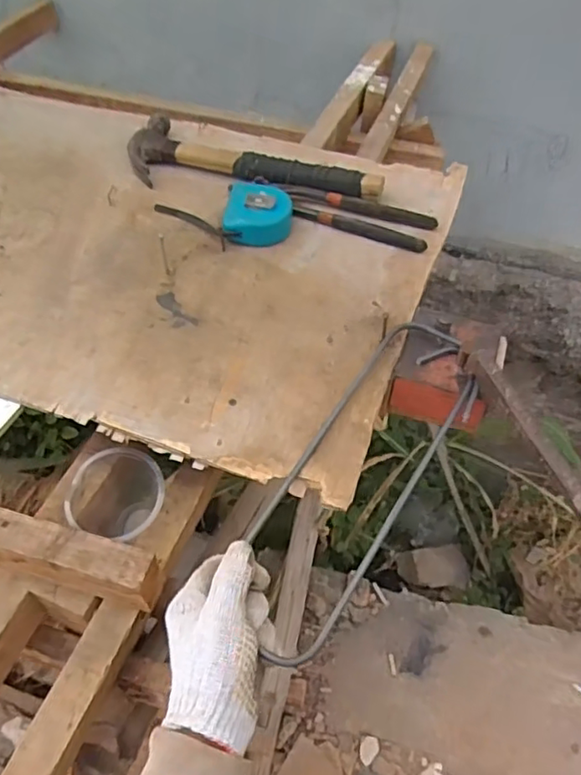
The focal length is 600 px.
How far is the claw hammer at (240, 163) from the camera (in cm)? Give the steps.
Edge pixels: (135, 133), (375, 197)
Actual span across the line of sight ≈ 31.4 cm
Span in pixels = sqrt((375 - 135)^2 + (197 - 133)^2) = 248 px
Distance from the camera = focal length * actual span / span in pixels = 600 * 31.4 / 248 = 76.0 cm
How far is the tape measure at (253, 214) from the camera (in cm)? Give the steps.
Edge pixels: (222, 214), (292, 214)
Actual span across the line of sight ≈ 8.3 cm
Span in pixels = 292 - 222 = 70 px
Distance from the camera = focal length * actual span / span in pixels = 600 * 8.3 / 70 = 71.1 cm
